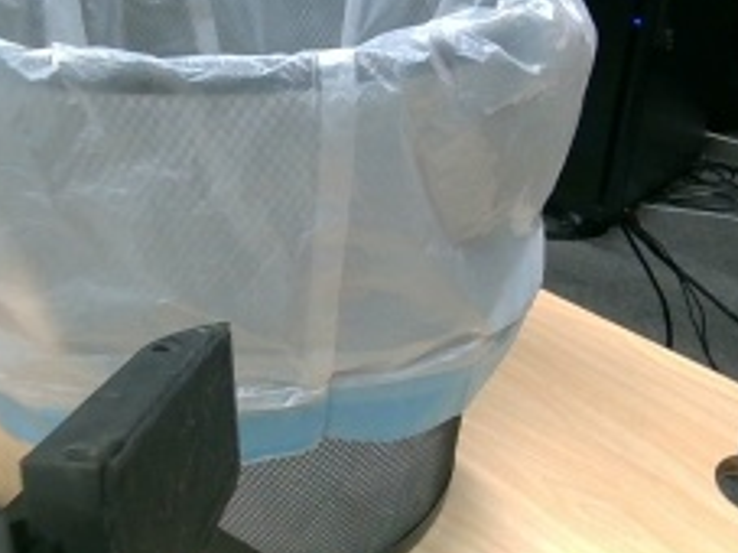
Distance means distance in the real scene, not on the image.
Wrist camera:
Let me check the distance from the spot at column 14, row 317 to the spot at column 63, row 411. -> It comes to 1.5 inches.
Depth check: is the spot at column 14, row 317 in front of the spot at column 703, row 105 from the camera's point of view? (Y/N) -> Y
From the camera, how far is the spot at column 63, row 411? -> Approximately 9.6 inches.
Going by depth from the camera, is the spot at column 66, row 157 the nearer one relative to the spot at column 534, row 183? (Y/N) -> Y
